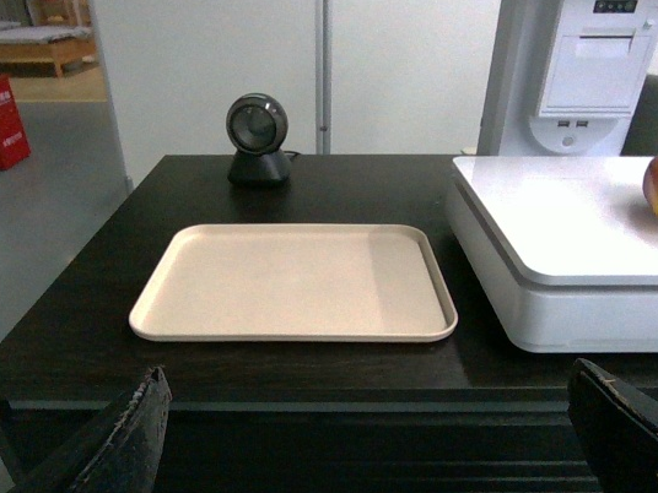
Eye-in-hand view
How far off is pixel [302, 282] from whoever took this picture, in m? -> It's about 0.523 m away.
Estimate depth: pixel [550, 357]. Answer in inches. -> About 16.3 in.
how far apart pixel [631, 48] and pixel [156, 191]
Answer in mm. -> Best guess: 648 mm.
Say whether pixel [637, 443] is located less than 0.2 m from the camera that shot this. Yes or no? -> Yes
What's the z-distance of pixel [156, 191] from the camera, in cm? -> I'd say 73.9 cm.
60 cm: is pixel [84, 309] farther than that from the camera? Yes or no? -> No
